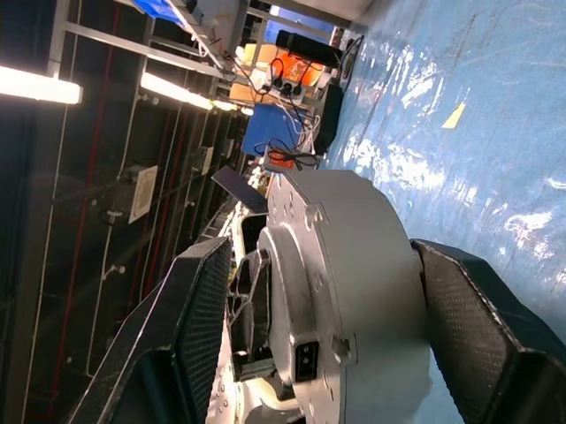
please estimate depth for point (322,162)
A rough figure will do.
Approximately 108 centimeters.
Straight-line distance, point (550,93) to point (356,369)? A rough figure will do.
Just about 23 centimeters.
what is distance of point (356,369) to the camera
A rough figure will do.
Looks like 9 centimeters.
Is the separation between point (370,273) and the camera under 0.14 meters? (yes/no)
yes
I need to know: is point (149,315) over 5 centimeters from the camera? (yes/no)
yes
